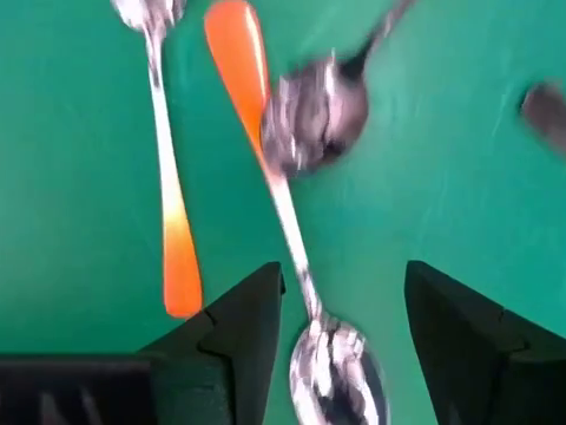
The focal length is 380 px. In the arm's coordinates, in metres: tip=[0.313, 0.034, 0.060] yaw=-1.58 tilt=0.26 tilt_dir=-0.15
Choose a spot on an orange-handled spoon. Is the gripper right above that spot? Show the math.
Orange-handled spoon: at (288, 230)
Spot straight below the gripper: (319, 240)
Offset right in the image ~ -0.014 m
Offset up in the image ~ 0.004 m
Image right, in the arm's axes = (cos(yaw), sin(yaw)) = (cos(-1.58), sin(-1.58)) = (-0.009, -1.000)
Image up, in the arm's axes = (-sin(yaw), cos(yaw)) = (1.000, -0.009)
Move = offset right * image right + offset up * image up = -0.014 * (-0.009, -1.000) + 0.004 * (1.000, -0.009) = (0.004, 0.014) m
New position = tip + move = (0.313, 0.034) + (0.004, 0.014) = (0.317, 0.048) m
Length of the move = sqrt(0.004**2 + 0.014**2) = 0.015 m
Lined up (within 0.02 m)? 0.015 < 0.02, so yes
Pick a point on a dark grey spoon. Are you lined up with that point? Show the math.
Dark grey spoon: at (316, 112)
Spot straight below the gripper: (319, 240)
Offset right in the image ~ -0.002 m
Offset up in the image ~ 0.054 m
Image right, in the arm's axes = (cos(yaw), sin(yaw)) = (cos(-1.58), sin(-1.58)) = (-0.009, -1.000)
Image up, in the arm's axes = (-sin(yaw), cos(yaw)) = (1.000, -0.009)
Move = offset right * image right + offset up * image up = -0.002 * (-0.009, -1.000) + 0.054 * (1.000, -0.009) = (0.054, 0.002) m
New position = tip + move = (0.313, 0.034) + (0.054, 0.002) = (0.367, 0.036) m
Length of the move = sqrt(0.054**2 + 0.002**2) = 0.054 m
Lined up (within 0.02 m)? 0.054 >= 0.02, so no
